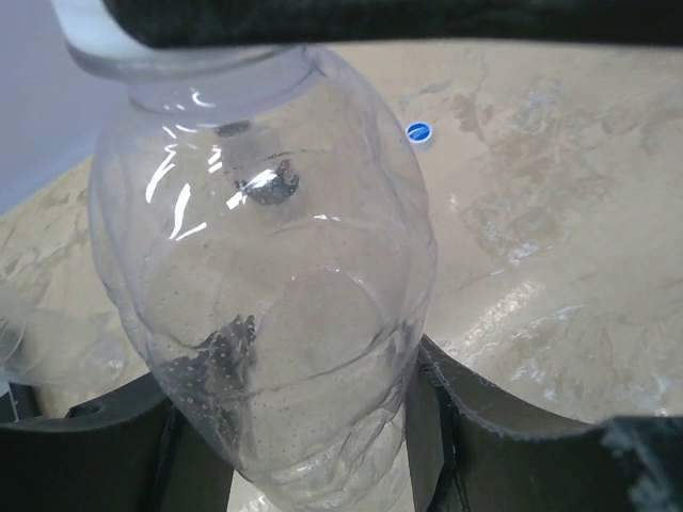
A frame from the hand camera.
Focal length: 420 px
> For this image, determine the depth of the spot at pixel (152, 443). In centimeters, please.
About 6.7 centimetres.
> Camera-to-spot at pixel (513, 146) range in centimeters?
About 43.4 centimetres.
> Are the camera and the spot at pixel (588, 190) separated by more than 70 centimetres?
Nope.
